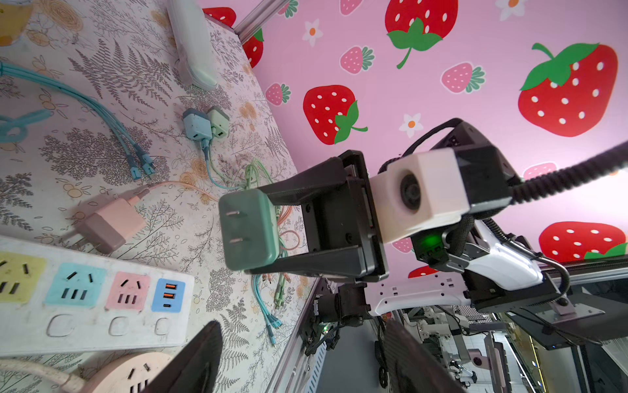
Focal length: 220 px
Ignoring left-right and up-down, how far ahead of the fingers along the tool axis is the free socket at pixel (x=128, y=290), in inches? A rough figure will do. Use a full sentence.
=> The forward offset of the free socket at pixel (x=128, y=290) from the gripper's fingertips along the gripper's axis is 4 inches.
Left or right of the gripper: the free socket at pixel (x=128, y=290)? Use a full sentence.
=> To center on the free socket at pixel (x=128, y=290), the arm must translate left.
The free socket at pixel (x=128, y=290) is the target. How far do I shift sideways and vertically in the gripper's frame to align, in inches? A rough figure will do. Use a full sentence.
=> To center the free socket at pixel (x=128, y=290) on the tool axis, the gripper moves 7 inches left and 4 inches down.
